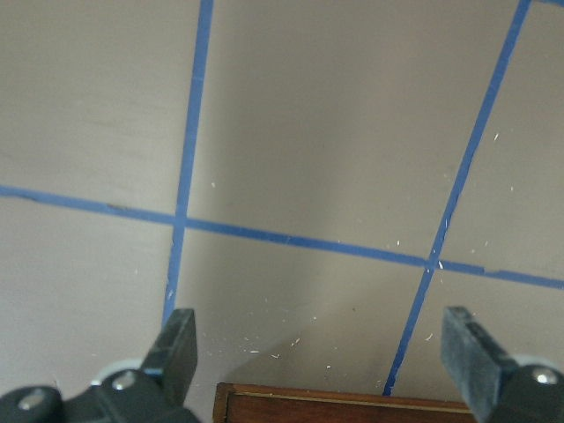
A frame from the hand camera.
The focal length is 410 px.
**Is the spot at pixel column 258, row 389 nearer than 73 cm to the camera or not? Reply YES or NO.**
YES.

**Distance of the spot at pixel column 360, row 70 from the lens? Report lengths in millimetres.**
334 mm.

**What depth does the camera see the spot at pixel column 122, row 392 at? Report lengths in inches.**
3.7 in.

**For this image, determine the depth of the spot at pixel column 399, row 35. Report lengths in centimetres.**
32.7 cm.

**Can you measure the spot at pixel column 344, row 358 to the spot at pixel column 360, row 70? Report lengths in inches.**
11.0 in.

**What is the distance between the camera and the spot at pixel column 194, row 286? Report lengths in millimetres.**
386 mm.

